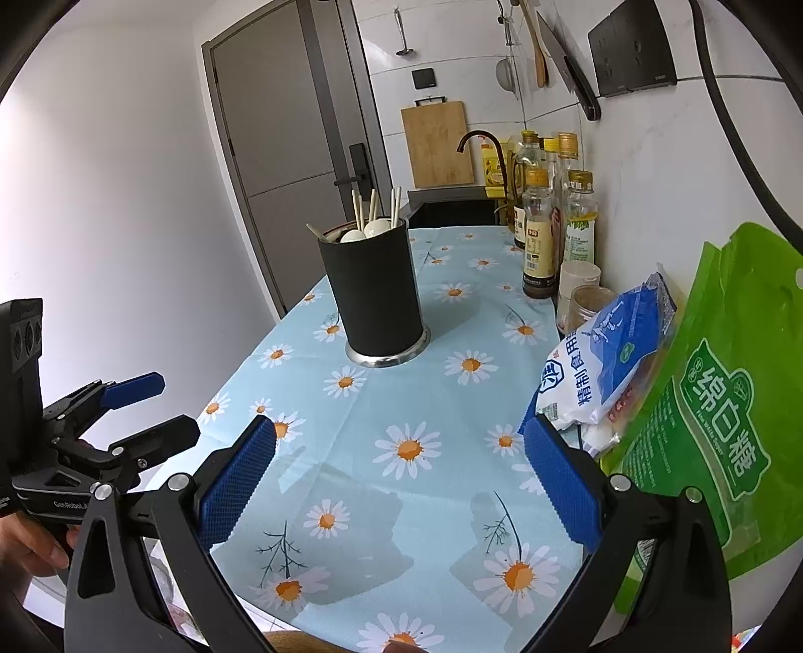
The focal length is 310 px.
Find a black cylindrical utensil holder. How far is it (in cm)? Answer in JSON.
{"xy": [372, 277], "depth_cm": 33.2}
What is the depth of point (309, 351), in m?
0.448
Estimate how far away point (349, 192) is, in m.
1.350
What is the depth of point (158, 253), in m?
1.110
